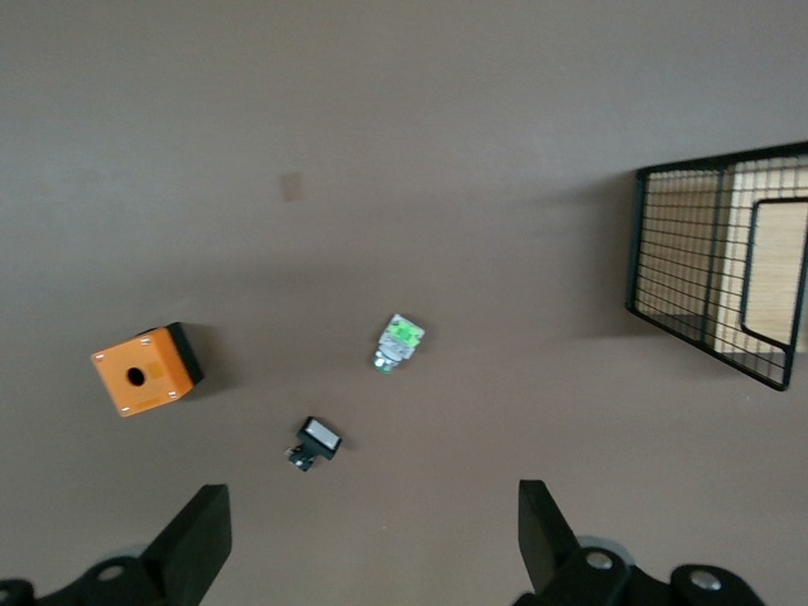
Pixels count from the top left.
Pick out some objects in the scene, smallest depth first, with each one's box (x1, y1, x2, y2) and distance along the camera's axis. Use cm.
1. black wire basket: [626, 143, 808, 390]; 40.0 cm
2. orange box: [92, 322, 203, 417]; 51.8 cm
3. green and grey connector: [372, 314, 425, 374]; 54.2 cm

